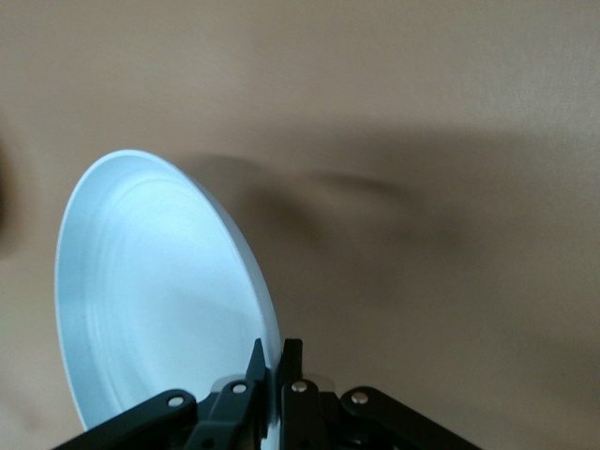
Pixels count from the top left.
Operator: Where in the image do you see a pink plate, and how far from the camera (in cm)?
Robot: No pink plate in view, so I can't say.
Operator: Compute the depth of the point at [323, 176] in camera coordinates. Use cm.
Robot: Around 22.8 centimeters
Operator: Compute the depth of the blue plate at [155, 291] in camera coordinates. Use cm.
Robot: Around 21.4 centimeters
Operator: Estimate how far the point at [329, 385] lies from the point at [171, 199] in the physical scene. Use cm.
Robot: Around 12.0 centimeters
